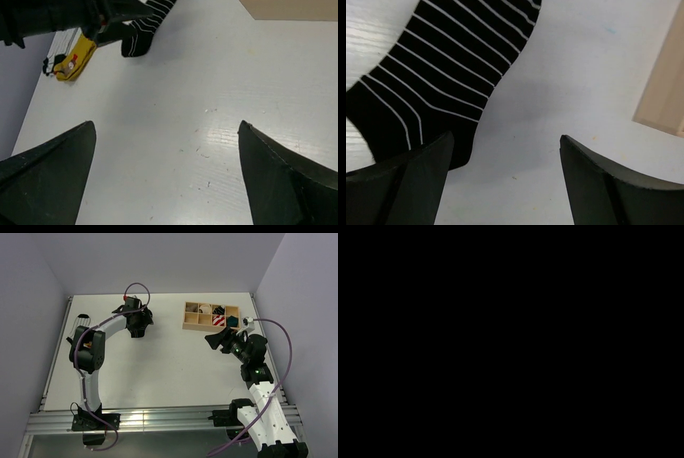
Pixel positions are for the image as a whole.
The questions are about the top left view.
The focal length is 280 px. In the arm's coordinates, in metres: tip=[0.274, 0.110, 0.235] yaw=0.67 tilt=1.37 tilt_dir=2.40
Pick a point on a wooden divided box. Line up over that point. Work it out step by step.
Wooden divided box: pixel (314, 5)
Going straight down, the gripper lands at: (302, 180)
Gap right in the image ≈ 0.059 m
Gap up in the image ≈ 0.186 m
Image right, in the arm's axes = (cos(yaw), sin(yaw)) = (cos(0.67), sin(0.67)) = (0.784, 0.621)
Image up, in the arm's axes = (-sin(yaw), cos(yaw)) = (-0.621, 0.784)
Move = gap right × image right + gap up × image up = 0.059 × (0.784, 0.621) + 0.186 × (-0.621, 0.784) = (-0.069, 0.182) m
Goal = tip + move = (0.274, 0.110) + (-0.069, 0.182) = (0.205, 0.292) m
Distance to move = √((-0.069)² + 0.182²) = 0.195 m
Already lined up (within 0.02 m)? 0.195 ≥ 0.02, so no
